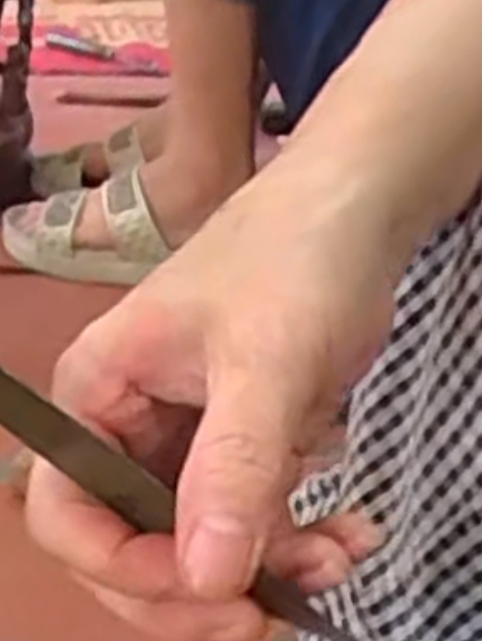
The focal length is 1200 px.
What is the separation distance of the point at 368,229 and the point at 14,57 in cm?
82.3

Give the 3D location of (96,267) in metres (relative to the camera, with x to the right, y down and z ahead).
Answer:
(-0.120, -0.044, 0.994)

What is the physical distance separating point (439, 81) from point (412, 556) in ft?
0.497

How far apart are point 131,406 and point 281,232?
0.055m

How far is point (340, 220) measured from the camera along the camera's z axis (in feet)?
0.955

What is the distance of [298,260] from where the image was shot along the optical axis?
0.930 feet

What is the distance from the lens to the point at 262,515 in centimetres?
25.5

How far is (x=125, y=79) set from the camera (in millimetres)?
1476

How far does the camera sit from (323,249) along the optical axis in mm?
286

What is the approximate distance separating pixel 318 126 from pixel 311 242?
4.8 cm

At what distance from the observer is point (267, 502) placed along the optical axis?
0.838 feet

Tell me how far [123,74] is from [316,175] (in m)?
1.233

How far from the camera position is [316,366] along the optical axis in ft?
0.888

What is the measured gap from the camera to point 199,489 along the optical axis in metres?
0.255

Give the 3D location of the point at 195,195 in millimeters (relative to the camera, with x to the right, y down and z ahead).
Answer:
(-37, -101, 975)

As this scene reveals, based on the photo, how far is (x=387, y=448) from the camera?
406mm

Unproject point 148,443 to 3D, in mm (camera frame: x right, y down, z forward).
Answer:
(-22, 30, 289)
